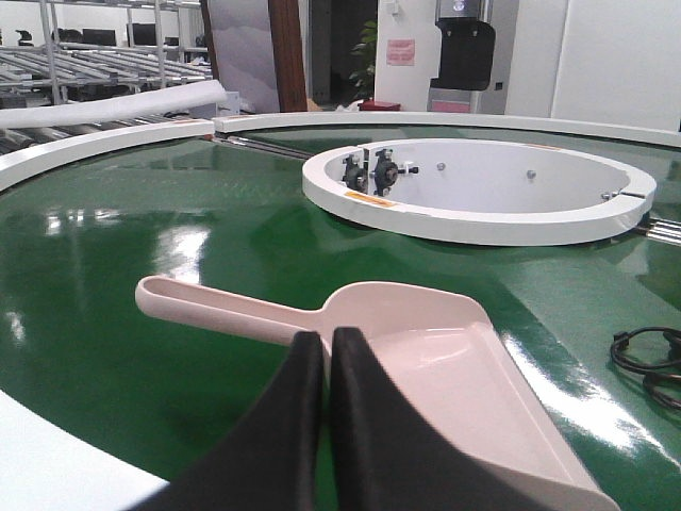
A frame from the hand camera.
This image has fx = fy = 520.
Q: what is distance of point (x=109, y=275) to the camera
Report lengths in cm. No need to be exact. Write numbers in words.
A: Fifty-nine centimetres
Q: camera to point (x=574, y=458) distance pls
Report lengths in cm. No need to be exact. Write numbers in words.
A: Thirty-three centimetres
Q: Let me know the depth of point (x=660, y=249). Report lengths in cm. No need to be exact. Write numbers in words.
A: Sixty-nine centimetres
